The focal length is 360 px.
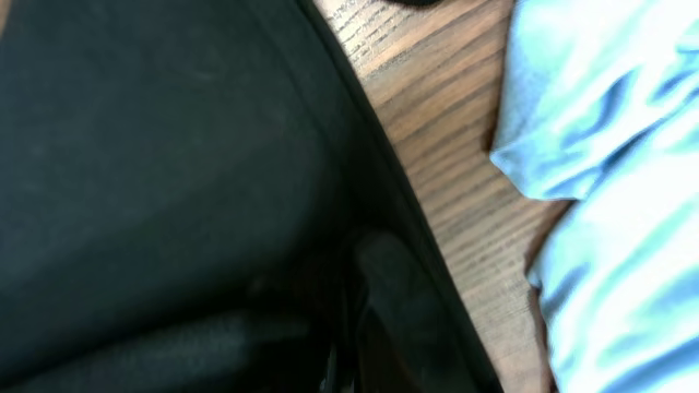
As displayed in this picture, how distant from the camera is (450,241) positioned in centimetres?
15.1

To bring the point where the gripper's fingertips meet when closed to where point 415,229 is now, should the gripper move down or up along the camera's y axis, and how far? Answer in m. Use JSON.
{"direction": "up", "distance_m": 0.021}

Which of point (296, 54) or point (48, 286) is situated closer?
point (296, 54)

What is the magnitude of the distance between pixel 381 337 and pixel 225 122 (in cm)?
10.5

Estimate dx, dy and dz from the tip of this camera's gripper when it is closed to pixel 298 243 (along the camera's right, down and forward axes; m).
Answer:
(-0.020, -0.014, 0.059)

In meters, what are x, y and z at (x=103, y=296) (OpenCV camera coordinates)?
(-0.119, 0.049, 0.171)

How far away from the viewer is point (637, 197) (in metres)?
0.129

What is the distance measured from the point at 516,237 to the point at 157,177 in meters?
0.153

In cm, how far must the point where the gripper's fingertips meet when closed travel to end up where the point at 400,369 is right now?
3.6

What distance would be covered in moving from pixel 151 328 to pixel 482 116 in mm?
182

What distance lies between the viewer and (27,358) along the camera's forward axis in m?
0.188

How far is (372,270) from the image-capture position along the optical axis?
0.482 ft

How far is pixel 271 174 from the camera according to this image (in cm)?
14.6

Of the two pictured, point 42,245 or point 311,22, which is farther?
point 42,245

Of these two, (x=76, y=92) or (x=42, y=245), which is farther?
(x=42, y=245)

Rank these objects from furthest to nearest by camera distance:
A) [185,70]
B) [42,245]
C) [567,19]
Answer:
1. [42,245]
2. [185,70]
3. [567,19]

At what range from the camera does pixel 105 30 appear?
0.132 metres

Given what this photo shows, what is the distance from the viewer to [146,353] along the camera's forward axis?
17.7cm

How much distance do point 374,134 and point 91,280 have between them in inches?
5.97

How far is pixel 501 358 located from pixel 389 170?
10.6 centimetres

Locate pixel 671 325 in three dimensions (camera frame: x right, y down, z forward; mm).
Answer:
(134, 54, 145)

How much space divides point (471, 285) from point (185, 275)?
0.130 m

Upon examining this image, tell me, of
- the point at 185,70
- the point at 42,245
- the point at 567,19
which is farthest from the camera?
the point at 42,245

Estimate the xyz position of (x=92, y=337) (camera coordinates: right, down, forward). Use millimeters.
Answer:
(-130, 73, 179)

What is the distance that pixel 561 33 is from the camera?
11.5 cm

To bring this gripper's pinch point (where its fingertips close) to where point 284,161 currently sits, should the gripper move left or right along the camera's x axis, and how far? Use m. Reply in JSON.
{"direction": "left", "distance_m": 0.025}

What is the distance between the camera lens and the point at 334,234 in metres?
0.150
